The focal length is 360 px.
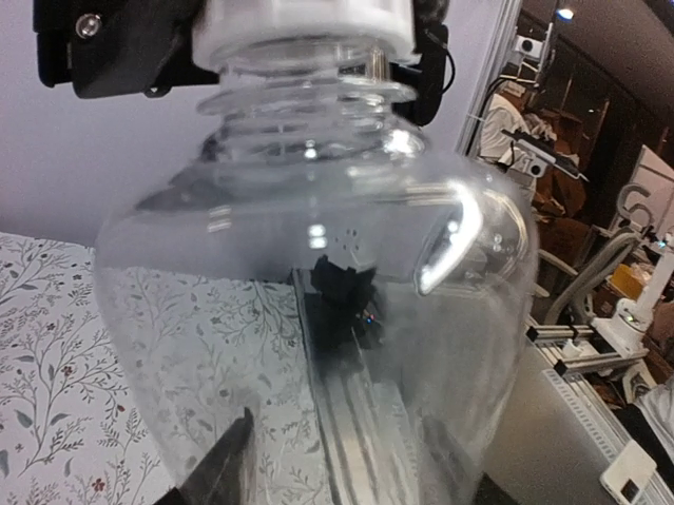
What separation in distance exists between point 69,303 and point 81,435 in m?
0.239

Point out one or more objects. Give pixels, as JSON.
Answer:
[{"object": "plain bottle", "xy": [316, 316]}]

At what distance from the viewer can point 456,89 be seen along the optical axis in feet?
2.096

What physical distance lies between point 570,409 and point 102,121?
995mm

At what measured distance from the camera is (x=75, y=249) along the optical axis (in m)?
0.556

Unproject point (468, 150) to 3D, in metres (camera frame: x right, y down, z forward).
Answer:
(0.272, -0.210, 0.689)

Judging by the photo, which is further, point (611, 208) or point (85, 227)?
point (611, 208)

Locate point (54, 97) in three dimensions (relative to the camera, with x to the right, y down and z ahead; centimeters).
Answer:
(-52.7, -28.8, 48.3)

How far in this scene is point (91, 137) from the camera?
539mm

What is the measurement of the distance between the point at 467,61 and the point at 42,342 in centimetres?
86.4

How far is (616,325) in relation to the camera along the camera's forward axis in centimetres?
72.3

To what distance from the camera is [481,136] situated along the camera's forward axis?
67.5 centimetres

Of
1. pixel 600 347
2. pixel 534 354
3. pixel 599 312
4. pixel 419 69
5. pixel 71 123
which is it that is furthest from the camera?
pixel 599 312

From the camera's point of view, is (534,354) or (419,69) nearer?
(419,69)

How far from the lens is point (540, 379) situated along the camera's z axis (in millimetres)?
578

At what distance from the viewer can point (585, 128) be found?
3.509 metres

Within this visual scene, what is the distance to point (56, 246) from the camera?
542mm

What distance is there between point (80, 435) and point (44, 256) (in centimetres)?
38.8
